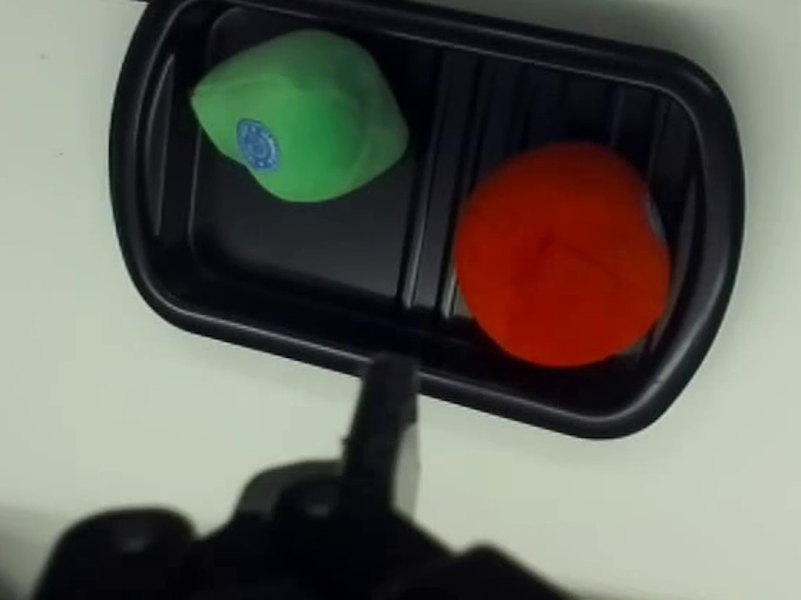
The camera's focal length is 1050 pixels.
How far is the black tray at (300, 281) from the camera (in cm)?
41.8
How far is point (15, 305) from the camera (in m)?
0.496
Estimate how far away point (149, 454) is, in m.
0.498
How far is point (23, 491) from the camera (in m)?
0.521
